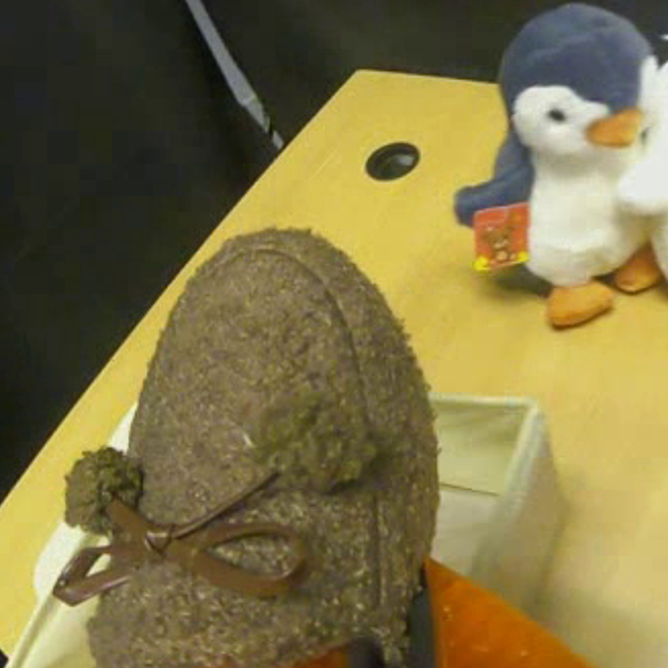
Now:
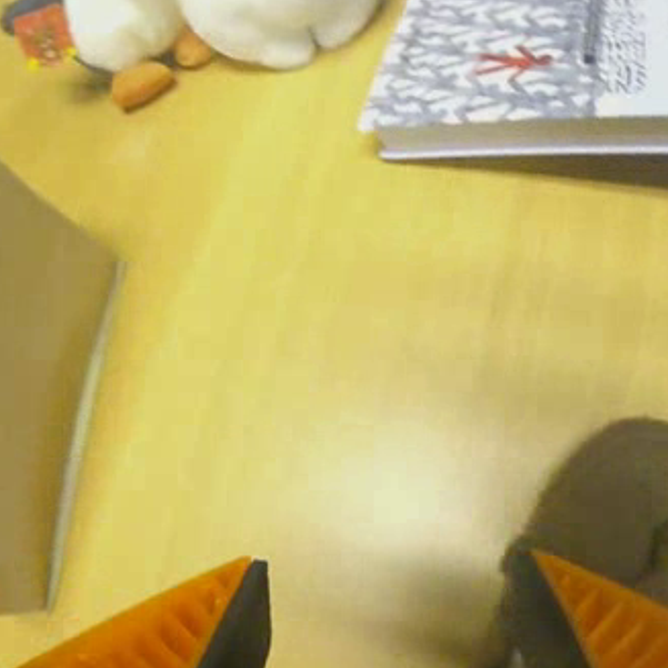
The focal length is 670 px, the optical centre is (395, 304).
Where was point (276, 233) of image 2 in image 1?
out of view
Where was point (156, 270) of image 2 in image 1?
[610, 520]
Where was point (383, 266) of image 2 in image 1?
out of view
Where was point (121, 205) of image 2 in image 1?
[564, 438]
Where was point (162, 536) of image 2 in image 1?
out of view
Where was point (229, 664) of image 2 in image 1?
on the gripper
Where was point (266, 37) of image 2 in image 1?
out of view
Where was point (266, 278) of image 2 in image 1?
out of view
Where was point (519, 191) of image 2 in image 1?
out of view
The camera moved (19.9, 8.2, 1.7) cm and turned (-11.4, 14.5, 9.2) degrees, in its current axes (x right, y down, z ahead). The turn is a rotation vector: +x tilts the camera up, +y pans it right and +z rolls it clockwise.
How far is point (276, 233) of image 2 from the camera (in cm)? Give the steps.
In image 1: out of view, so can't triangulate
Estimated depth ≈ 40.3 cm
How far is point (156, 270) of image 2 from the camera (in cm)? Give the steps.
In image 1: (610, 520)
Lens distortion: too large to triangulate
Estimated depth ≈ 40.7 cm
